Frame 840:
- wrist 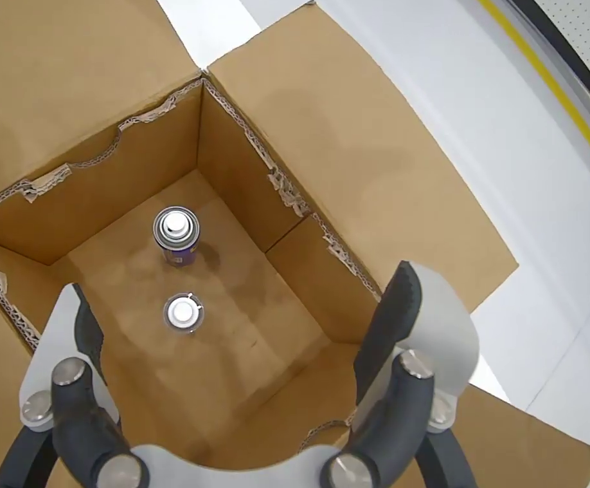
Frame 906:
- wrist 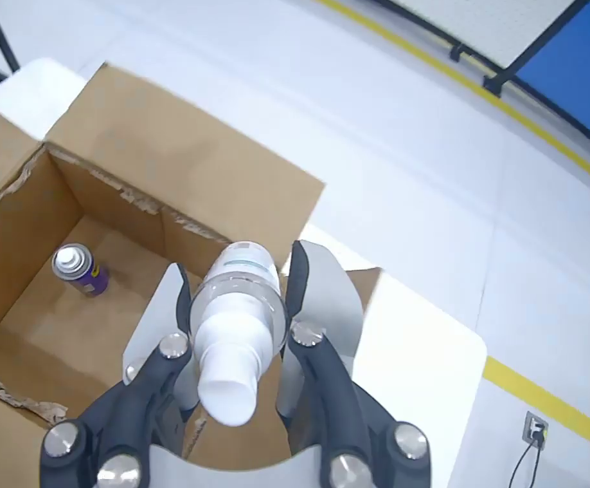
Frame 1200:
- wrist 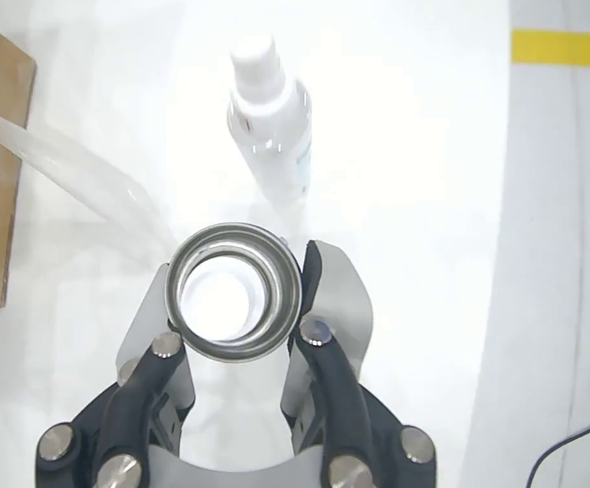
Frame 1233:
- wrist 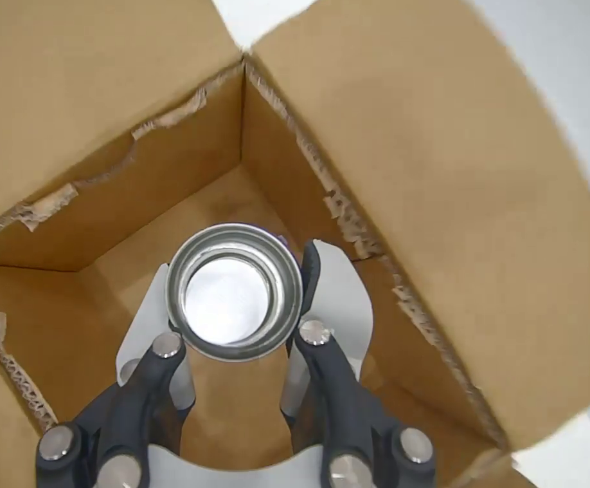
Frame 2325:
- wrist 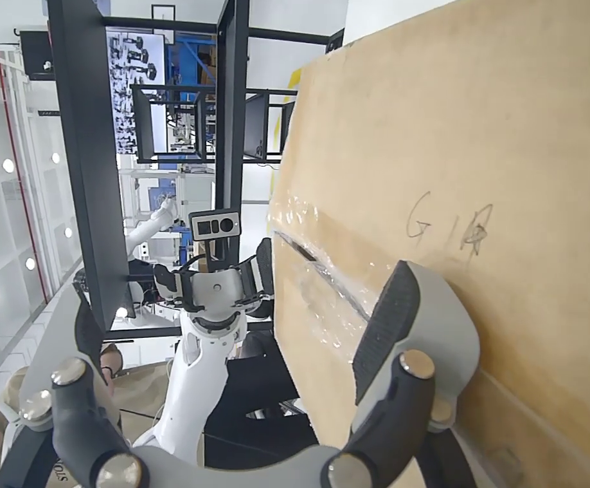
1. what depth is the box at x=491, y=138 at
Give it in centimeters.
Approx. 9.5 cm.
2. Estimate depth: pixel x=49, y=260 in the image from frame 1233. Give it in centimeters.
Approx. 23.8 cm.
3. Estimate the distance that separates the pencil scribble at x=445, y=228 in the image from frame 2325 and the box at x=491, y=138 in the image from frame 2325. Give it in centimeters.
Approx. 2.8 cm.
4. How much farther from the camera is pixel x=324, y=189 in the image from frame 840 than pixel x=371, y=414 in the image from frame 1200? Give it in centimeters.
18.9 cm.
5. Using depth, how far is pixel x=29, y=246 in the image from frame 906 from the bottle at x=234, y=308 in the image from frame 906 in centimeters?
Approx. 41.3 cm.
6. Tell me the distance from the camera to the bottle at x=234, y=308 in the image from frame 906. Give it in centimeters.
Approx. 9.9 cm.
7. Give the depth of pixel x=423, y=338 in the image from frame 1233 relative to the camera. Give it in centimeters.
Approx. 20.2 cm.
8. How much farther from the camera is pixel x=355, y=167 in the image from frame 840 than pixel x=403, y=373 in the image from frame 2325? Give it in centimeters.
20.0 cm.
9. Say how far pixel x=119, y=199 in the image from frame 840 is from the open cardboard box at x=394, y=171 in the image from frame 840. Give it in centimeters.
Approx. 28.0 cm.
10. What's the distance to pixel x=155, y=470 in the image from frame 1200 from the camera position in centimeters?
Approx. 5.6 cm.
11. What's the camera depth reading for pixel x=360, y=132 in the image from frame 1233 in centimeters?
Approx. 19.6 cm.
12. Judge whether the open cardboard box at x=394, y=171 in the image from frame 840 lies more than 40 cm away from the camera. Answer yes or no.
No.
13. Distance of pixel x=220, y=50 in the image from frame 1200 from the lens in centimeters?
Approx. 24.4 cm.
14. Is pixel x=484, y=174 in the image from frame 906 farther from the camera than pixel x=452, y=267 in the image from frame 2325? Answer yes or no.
Yes.
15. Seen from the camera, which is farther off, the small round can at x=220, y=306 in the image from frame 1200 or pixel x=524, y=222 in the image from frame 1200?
Pixel x=524, y=222 in the image from frame 1200.
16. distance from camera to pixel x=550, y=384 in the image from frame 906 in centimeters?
Approx. 135.3 cm.
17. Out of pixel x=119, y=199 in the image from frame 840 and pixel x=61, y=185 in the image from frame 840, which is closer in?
Pixel x=61, y=185 in the image from frame 840.
